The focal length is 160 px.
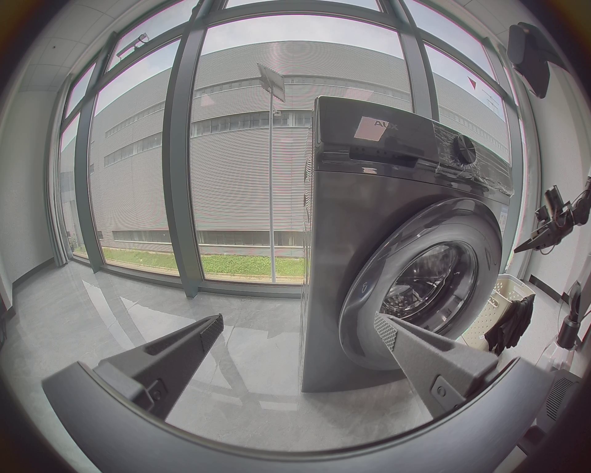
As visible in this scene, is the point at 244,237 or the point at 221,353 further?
the point at 244,237

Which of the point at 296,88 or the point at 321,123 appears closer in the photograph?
the point at 321,123

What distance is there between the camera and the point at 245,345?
65.5 centimetres

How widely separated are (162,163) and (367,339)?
46.46 inches

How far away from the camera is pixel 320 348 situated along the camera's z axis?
1.127 ft

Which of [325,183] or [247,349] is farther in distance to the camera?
[247,349]

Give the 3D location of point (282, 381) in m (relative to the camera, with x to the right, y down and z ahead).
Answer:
(-0.048, 0.574, 0.494)

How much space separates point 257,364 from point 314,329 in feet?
1.54

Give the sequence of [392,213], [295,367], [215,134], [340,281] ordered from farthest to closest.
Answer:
[215,134], [295,367], [340,281], [392,213]

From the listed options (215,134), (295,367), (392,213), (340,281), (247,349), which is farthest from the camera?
(215,134)

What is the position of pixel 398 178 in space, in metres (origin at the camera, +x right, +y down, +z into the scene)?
(0.168, -0.094, 0.223)

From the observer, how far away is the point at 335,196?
23.8 centimetres

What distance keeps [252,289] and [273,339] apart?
0.41m

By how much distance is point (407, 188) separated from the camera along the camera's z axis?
22.6cm

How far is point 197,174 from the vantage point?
87.1cm

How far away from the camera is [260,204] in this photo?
3.019ft

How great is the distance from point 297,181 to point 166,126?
0.84m

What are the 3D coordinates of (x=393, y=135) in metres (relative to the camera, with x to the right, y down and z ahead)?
(0.154, -0.158, 0.199)

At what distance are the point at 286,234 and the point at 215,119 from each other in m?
0.84

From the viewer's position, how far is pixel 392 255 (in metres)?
0.23

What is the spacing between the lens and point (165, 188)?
0.74 meters

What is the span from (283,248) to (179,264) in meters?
0.68

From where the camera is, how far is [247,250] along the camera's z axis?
1012mm
